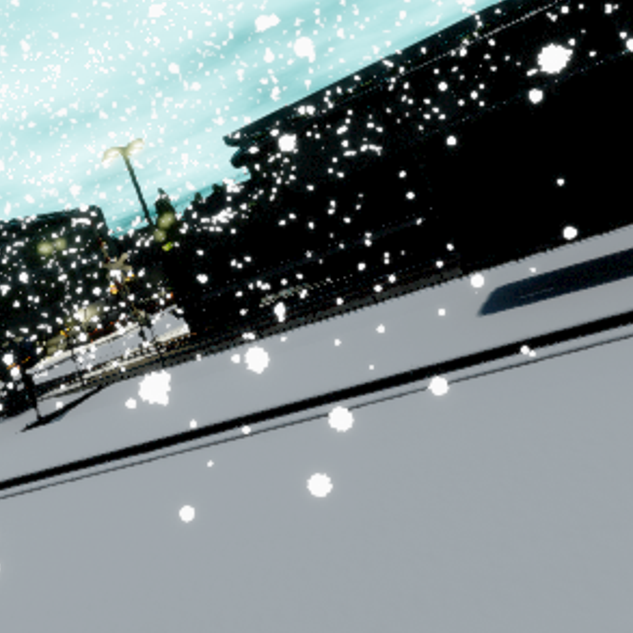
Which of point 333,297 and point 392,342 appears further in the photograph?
point 333,297

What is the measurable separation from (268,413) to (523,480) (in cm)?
614

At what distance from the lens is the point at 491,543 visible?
21.6 feet

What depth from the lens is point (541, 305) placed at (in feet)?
43.7

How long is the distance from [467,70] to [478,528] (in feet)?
125

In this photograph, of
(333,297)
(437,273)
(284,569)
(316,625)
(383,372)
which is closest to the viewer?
(316,625)

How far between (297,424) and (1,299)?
61.8m

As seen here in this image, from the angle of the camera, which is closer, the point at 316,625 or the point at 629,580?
the point at 629,580

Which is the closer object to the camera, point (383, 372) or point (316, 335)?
point (383, 372)

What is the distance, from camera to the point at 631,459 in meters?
7.23

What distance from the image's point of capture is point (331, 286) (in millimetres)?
30224

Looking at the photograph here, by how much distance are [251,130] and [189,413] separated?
33.3 metres

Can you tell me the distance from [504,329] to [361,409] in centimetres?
284

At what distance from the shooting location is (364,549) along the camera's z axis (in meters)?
7.20

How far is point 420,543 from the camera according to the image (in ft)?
22.9

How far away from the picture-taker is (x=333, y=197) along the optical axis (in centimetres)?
2684

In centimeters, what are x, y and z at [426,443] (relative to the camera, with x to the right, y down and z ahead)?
(129, 151, 937)

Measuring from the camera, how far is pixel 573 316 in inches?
465

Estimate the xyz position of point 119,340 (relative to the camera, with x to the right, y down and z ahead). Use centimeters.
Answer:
(-1611, 176, 5512)

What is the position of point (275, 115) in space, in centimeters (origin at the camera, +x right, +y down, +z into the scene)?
(-278, -1331, 4412)

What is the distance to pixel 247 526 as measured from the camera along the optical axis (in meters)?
8.72

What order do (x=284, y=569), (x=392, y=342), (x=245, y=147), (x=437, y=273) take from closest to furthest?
(x=284, y=569)
(x=392, y=342)
(x=437, y=273)
(x=245, y=147)

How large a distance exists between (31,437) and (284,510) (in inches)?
533
